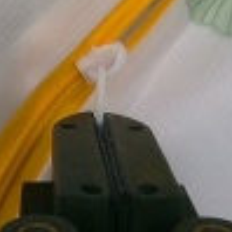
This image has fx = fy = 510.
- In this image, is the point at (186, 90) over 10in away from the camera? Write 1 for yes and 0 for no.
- 0
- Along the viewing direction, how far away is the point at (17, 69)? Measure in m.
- Roughly 0.125m from the viewpoint.
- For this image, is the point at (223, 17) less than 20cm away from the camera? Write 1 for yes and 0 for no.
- 1
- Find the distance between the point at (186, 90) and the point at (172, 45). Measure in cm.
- Approximately 1.2cm.
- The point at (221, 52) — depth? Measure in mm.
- That's 140mm.
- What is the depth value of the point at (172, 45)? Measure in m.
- Looks like 0.134m.
